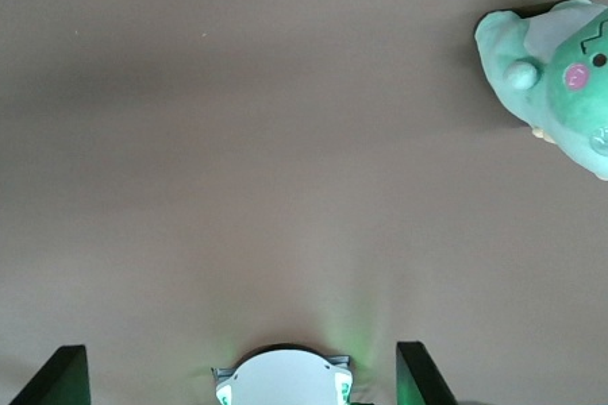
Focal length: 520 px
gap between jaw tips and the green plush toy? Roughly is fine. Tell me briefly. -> Roughly 30 cm.
